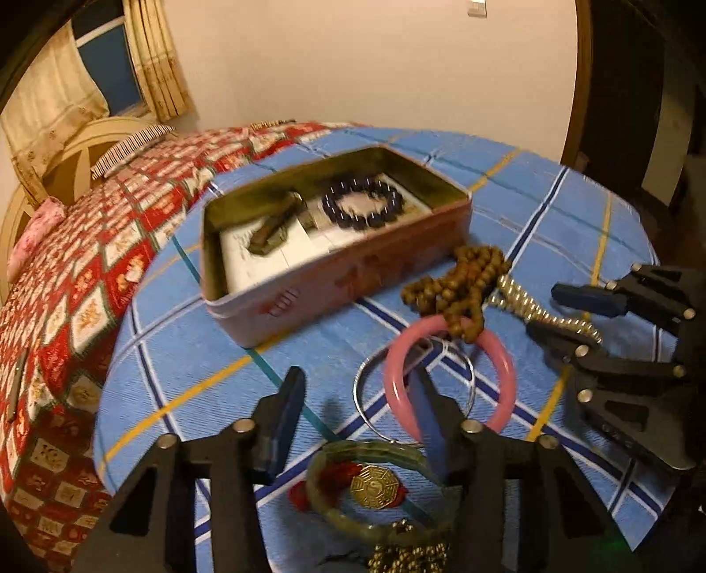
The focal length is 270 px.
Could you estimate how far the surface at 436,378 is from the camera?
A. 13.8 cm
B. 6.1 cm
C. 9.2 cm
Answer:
A. 13.8 cm
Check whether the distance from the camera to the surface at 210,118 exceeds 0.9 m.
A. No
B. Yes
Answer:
B. Yes
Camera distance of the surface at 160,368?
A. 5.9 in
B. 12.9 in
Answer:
A. 5.9 in
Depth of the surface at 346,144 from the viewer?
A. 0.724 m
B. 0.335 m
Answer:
B. 0.335 m
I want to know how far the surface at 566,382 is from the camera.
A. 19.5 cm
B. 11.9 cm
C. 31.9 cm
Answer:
B. 11.9 cm
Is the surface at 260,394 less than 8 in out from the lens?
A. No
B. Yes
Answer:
B. Yes
